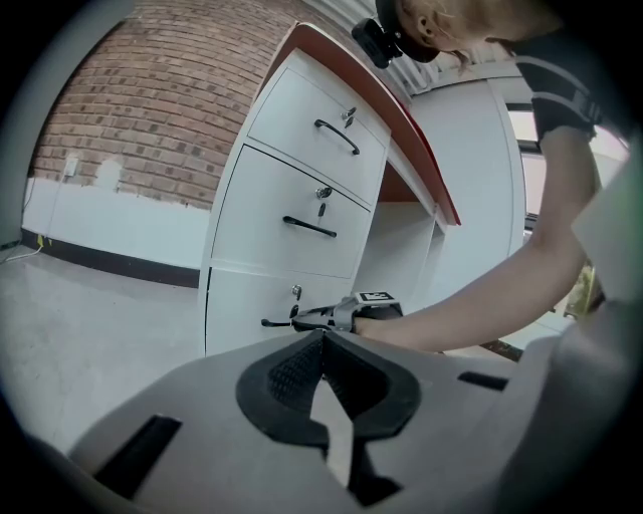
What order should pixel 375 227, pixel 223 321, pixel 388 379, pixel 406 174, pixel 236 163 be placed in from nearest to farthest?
1. pixel 388 379
2. pixel 236 163
3. pixel 223 321
4. pixel 406 174
5. pixel 375 227

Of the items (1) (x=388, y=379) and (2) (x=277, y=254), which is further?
(2) (x=277, y=254)

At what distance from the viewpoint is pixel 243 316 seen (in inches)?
9.36

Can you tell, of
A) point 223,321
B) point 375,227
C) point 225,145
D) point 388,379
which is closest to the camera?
point 388,379

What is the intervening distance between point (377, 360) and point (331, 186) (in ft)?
0.930

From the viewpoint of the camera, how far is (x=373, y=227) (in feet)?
3.141

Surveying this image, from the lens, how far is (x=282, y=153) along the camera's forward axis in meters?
0.212

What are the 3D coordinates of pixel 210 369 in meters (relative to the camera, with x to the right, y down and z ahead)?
(-0.049, 0.051, 0.049)

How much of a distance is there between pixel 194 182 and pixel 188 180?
0.030m

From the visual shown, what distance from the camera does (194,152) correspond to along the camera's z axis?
490 mm

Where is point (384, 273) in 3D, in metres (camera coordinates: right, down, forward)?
(0.374, 0.103, 0.846)

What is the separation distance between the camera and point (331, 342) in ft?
0.300

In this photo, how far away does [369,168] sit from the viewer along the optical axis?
32.3 cm

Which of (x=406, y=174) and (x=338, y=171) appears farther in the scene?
(x=406, y=174)

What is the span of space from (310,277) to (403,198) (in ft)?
2.470

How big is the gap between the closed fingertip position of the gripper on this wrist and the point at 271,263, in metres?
0.170

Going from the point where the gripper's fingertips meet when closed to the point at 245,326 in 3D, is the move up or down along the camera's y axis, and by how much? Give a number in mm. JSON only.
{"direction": "down", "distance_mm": 74}

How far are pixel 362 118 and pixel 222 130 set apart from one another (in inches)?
26.76

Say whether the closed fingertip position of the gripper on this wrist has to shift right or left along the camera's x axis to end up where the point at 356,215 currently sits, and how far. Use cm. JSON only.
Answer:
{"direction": "right", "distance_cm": 7.3}

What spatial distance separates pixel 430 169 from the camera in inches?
17.18

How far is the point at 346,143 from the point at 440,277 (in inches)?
48.87

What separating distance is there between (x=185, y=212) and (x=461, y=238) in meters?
1.758

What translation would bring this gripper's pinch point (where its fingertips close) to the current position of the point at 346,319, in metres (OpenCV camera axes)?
(0.030, 0.041, 0.102)

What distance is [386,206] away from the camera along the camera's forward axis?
0.893m

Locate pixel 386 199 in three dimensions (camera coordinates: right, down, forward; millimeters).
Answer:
(402, -347, 851)

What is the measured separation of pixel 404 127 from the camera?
1.035ft

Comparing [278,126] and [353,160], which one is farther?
[353,160]
